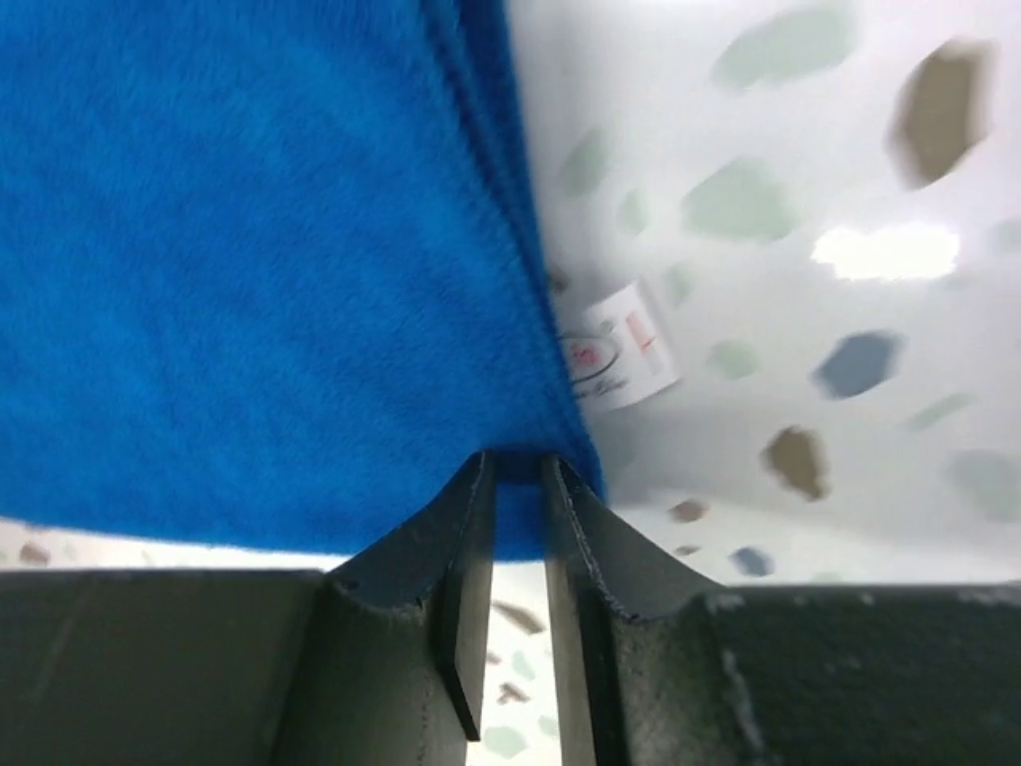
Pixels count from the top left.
How about the small white label seen at x=618, y=355, does it exceed 0.9 cm across?
Yes

How far is the small white label seen at x=618, y=355 from the blue towel seen at x=275, y=307, in cm? Use a full sentence.
distance from the small white label seen at x=618, y=355 to the blue towel seen at x=275, y=307 is roughly 8.7 cm

Quick one: depth of the small white label seen at x=618, y=355, in cm? Use a full sentence.
The small white label seen at x=618, y=355 lies at roughly 14.0 cm from the camera.

